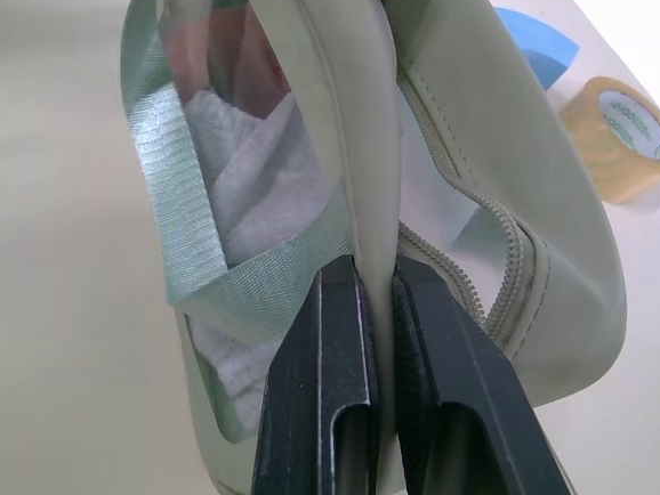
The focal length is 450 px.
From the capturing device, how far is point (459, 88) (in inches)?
4.80

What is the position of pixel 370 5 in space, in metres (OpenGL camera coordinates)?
(0.009, 0.051, -0.094)

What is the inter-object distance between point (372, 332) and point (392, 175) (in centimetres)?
3.1

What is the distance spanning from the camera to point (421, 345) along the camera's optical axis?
0.212 ft

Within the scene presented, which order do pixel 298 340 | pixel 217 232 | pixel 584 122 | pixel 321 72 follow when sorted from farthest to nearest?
1. pixel 584 122
2. pixel 217 232
3. pixel 321 72
4. pixel 298 340

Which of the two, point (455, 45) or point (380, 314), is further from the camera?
point (455, 45)

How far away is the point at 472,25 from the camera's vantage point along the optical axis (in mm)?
122

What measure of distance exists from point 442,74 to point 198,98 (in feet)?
0.305

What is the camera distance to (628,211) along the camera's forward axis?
407 millimetres

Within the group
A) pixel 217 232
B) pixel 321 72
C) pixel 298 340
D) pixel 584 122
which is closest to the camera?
pixel 298 340

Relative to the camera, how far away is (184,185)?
15.9cm

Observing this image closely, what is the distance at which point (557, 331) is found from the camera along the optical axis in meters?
0.095

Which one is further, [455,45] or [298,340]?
[455,45]

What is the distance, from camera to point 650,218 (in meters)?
0.413

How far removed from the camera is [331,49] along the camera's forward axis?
9.0cm

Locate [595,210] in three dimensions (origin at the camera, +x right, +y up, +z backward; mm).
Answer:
(68, 10, -115)

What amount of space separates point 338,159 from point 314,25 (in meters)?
0.028

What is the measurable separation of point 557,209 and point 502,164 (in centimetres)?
1.8

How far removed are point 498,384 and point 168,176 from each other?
13.8 cm

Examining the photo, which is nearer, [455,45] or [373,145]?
[373,145]

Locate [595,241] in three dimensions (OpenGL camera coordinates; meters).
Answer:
(0.066, 0.002, -0.112)

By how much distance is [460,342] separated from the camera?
65 millimetres

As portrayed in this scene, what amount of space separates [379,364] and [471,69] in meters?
0.088
